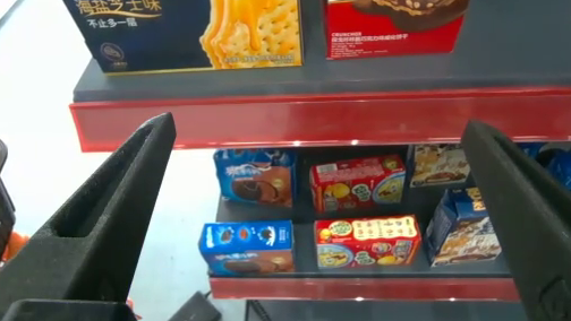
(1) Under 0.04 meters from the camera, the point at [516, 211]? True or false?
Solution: False
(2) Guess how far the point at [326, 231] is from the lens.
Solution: 0.547 meters
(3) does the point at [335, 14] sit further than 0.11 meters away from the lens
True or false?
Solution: True
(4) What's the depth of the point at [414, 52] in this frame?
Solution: 0.278 meters
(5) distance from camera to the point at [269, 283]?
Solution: 0.570 meters
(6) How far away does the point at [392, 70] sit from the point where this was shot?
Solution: 0.272 meters
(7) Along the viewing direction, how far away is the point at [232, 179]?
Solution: 0.576 meters
